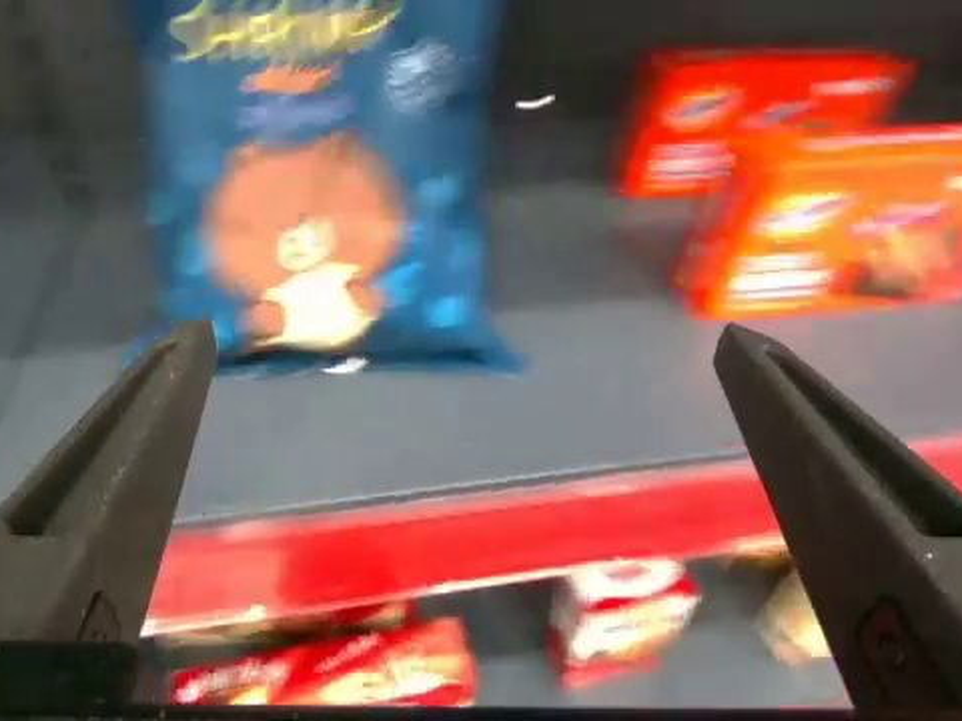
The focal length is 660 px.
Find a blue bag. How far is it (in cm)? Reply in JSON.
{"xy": [317, 171], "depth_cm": 28.7}
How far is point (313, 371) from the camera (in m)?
0.323
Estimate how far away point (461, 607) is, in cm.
63.2
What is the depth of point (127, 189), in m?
0.451
